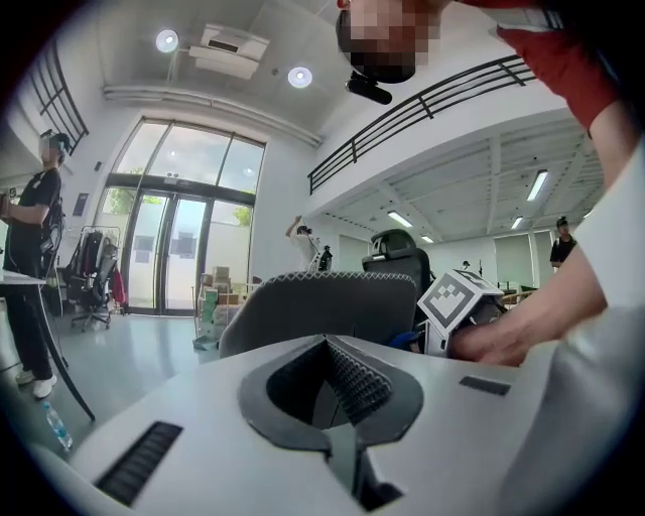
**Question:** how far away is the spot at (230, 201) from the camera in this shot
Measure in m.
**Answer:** 2.873

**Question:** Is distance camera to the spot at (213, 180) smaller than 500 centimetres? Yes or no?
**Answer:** yes

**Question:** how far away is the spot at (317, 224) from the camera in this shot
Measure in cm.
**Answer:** 390.3

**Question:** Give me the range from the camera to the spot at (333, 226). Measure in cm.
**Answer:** 421.4

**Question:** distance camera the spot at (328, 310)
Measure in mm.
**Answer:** 192

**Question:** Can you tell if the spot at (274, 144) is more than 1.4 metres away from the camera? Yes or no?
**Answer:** yes

